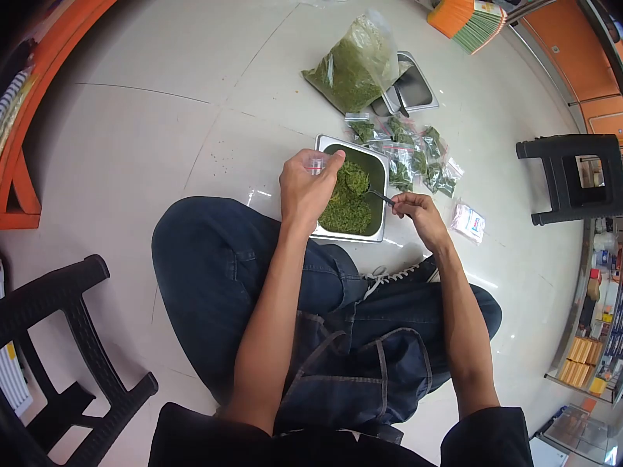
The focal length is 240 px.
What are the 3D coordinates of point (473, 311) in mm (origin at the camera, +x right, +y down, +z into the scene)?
(255, 122, 298)

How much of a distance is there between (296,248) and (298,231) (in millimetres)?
21

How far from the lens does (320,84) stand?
45.2 cm

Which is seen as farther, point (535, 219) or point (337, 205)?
point (535, 219)

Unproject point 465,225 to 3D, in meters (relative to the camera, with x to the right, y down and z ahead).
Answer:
(0.421, -0.025, 0.558)

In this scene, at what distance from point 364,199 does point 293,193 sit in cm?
23.1

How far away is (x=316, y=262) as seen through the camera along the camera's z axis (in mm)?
363

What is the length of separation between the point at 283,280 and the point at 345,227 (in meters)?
0.193

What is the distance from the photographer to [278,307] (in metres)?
0.276

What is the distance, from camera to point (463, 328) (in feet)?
0.974

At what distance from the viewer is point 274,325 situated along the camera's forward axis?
27.4 cm

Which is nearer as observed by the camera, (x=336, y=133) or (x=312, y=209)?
(x=312, y=209)

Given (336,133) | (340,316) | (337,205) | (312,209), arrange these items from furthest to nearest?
(336,133) > (337,205) > (340,316) > (312,209)

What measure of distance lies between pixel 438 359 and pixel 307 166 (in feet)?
1.302

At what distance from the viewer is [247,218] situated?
29.4 centimetres

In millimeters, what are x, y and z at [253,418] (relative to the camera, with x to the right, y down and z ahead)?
(-71, 211, 208)

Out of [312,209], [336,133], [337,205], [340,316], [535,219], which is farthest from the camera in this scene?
[535,219]

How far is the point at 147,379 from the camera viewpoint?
1.266 ft

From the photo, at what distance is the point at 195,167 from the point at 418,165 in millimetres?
486

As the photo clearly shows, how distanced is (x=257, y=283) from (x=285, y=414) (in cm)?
22.7

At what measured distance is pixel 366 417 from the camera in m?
0.316

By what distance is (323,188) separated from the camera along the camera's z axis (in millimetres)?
284
